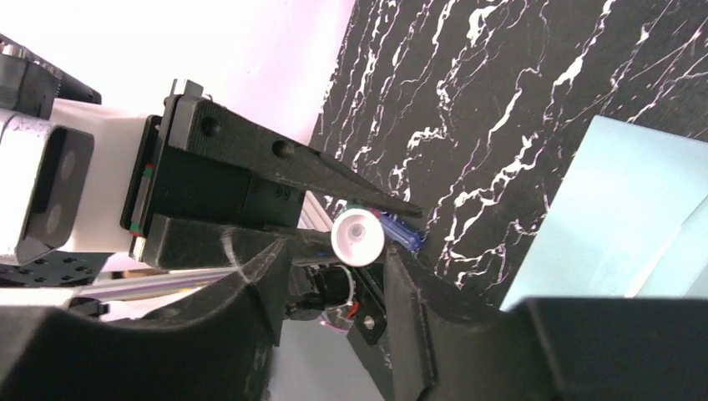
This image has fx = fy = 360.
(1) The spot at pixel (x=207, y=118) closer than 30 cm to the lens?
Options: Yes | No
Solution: Yes
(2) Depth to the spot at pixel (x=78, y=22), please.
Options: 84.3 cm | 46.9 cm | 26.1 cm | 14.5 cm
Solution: 46.9 cm
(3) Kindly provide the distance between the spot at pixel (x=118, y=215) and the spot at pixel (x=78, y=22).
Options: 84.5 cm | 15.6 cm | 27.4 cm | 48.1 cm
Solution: 48.1 cm
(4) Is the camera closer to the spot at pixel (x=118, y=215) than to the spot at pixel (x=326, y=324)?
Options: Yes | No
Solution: Yes
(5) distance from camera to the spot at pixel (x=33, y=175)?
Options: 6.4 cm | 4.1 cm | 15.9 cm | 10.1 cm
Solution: 10.1 cm
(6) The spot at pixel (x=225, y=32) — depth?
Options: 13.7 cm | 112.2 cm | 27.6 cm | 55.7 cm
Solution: 55.7 cm
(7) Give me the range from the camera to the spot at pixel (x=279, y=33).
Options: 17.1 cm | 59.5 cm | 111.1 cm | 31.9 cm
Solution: 59.5 cm
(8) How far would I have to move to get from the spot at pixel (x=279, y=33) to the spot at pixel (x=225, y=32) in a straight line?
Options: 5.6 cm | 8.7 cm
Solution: 8.7 cm
